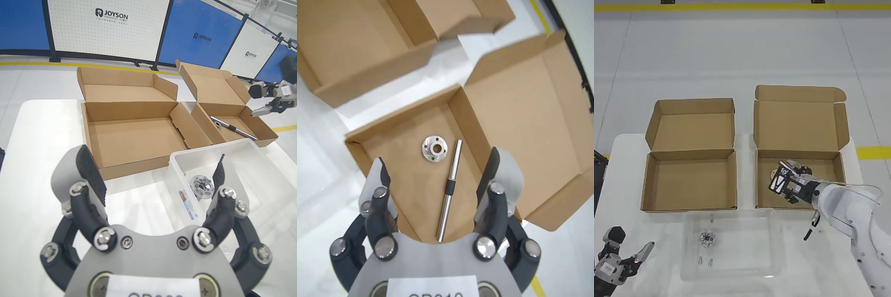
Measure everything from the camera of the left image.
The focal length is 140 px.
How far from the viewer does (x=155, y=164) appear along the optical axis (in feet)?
1.171

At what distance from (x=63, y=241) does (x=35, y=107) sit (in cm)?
51.5

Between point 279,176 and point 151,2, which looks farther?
point 151,2

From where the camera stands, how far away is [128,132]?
44.4 cm

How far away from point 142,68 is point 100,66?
61.5 cm

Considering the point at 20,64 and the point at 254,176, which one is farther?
the point at 20,64

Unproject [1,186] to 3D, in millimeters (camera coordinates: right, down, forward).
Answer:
(-315, 81, 263)

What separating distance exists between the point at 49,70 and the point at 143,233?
2.112 metres

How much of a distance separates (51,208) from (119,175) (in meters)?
0.156

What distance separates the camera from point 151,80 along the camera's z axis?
2.009 feet

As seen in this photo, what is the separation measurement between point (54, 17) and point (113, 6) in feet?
2.268

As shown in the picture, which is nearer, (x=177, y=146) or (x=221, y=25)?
(x=177, y=146)

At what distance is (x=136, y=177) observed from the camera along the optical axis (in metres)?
0.351

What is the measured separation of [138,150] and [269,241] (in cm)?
42.1

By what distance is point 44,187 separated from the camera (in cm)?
28.7

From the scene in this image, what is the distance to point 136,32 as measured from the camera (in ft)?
5.671

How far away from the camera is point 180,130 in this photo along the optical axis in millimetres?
477

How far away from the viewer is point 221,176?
0.098m

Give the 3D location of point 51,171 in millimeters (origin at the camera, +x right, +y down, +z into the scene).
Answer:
(-233, 56, 312)

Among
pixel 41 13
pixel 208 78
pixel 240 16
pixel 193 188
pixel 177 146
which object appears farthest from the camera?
pixel 240 16

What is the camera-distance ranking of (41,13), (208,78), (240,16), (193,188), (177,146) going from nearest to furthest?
(193,188) < (177,146) < (208,78) < (41,13) < (240,16)

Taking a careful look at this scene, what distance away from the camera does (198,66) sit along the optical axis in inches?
25.90

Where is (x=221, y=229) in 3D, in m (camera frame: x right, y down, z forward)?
(0.038, 0.041, 0.067)
